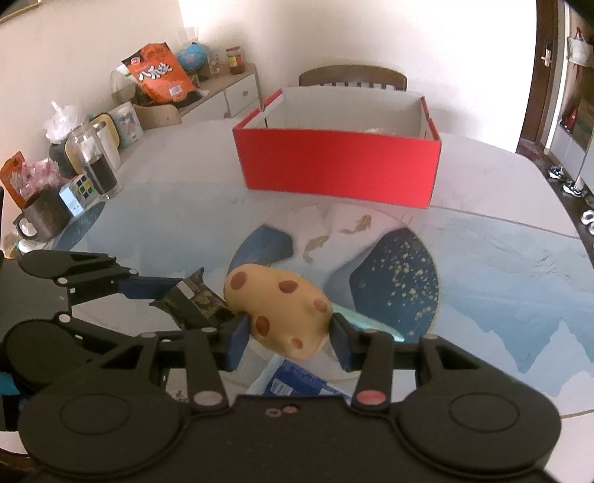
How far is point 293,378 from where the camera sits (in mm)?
216

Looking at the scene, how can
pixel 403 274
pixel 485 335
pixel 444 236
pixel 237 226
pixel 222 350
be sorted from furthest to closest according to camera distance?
pixel 237 226 → pixel 444 236 → pixel 403 274 → pixel 485 335 → pixel 222 350

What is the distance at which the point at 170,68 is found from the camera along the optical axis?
0.63 m

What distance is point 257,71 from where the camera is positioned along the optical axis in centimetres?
110.0

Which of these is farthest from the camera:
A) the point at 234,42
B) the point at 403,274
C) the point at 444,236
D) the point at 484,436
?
the point at 234,42

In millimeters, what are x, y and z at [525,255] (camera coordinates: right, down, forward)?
(319, 3, 276)

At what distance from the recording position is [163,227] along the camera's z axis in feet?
1.30

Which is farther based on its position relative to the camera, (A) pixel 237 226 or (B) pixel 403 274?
(A) pixel 237 226

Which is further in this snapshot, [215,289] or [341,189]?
[341,189]

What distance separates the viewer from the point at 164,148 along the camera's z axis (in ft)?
2.03

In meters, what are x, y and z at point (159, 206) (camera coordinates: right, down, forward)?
(-0.230, -0.082, 0.440)

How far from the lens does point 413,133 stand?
1.495ft

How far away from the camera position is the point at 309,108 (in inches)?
19.24

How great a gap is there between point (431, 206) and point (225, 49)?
124.9 cm

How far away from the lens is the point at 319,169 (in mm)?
361

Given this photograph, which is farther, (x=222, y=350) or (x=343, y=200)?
(x=343, y=200)

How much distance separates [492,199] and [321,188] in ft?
0.93

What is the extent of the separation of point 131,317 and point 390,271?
1.019 feet

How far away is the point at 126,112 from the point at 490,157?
0.96 meters

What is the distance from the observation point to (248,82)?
1058mm

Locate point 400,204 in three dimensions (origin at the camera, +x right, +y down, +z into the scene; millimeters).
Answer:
(153, -69, 364)

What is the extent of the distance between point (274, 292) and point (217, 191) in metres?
0.35

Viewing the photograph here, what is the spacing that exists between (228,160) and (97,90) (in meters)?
0.70
